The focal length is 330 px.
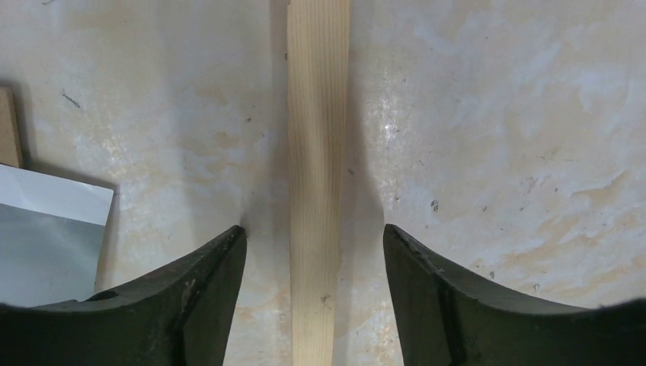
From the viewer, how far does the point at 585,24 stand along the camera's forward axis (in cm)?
13.0

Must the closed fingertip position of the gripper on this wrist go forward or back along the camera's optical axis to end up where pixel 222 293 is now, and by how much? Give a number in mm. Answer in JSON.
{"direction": "back", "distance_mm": 38}

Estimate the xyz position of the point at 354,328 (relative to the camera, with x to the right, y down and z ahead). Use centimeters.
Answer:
(1.7, 7.8, 17.9)

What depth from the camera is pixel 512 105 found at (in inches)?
5.51

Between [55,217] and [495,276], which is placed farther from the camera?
[495,276]

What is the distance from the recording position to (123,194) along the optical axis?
14.0cm

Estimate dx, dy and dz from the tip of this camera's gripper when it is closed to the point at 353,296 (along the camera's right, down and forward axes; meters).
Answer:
(0.020, 0.038, 0.022)

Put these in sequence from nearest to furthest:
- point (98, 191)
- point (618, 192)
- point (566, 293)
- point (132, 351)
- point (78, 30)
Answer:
point (132, 351) → point (78, 30) → point (98, 191) → point (618, 192) → point (566, 293)

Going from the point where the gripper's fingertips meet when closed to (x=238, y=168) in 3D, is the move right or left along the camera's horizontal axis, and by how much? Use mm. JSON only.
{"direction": "left", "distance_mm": 32}

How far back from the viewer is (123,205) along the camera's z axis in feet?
0.464

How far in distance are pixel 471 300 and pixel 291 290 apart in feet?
0.339

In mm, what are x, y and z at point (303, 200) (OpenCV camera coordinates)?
(-8, 6, 136)

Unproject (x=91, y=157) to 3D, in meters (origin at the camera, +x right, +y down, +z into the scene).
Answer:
(-0.094, -0.011, 0.132)

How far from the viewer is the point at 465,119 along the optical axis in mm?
140

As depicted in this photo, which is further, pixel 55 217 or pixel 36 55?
pixel 55 217

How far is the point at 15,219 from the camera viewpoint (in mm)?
139

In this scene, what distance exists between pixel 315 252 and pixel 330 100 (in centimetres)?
6.5

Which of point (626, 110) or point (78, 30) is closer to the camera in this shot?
point (78, 30)

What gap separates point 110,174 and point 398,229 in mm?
122

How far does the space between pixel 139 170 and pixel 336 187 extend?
0.269 ft

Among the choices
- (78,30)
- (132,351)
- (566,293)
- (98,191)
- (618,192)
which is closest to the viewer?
(132,351)

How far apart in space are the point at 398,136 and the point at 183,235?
0.346 ft

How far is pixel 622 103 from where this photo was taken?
0.144 metres

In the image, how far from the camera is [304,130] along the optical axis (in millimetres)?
125

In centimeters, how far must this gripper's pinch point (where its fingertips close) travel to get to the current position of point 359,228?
2.2

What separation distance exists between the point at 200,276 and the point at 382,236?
9.2 centimetres

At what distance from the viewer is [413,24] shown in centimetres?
12.4
